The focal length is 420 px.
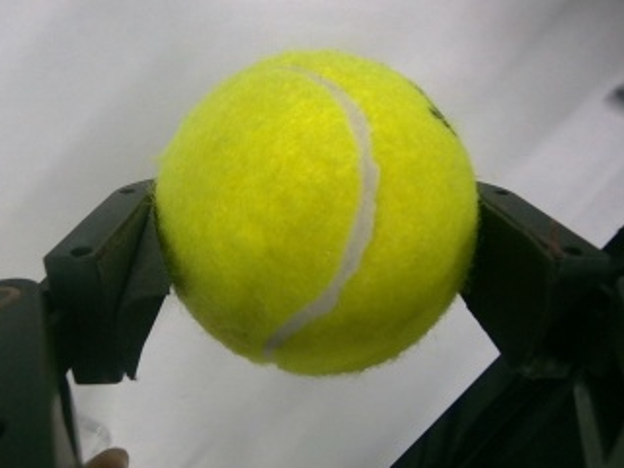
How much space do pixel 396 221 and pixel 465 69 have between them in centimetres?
14.4

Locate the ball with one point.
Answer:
[316,207]

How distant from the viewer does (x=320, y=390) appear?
0.692ft

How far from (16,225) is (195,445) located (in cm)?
13.1

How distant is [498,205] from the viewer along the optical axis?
0.093 meters

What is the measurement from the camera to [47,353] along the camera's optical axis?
5.9 cm

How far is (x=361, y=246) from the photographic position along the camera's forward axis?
2.76 inches

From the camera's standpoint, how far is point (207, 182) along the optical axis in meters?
0.077

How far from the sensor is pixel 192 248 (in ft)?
0.261

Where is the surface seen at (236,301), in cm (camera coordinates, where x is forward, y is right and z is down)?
(7.6, -1.4, 1.2)

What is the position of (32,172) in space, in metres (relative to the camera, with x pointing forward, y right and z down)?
(0.163, -0.112, -0.025)

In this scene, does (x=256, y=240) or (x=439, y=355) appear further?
(x=439, y=355)

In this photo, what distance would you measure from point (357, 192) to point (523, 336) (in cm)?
4.5

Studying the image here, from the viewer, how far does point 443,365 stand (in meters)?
0.221

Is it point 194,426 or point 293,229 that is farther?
point 194,426

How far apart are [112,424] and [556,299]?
19.8 centimetres

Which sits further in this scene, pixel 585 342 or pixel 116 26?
pixel 116 26

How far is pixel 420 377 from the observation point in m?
0.220
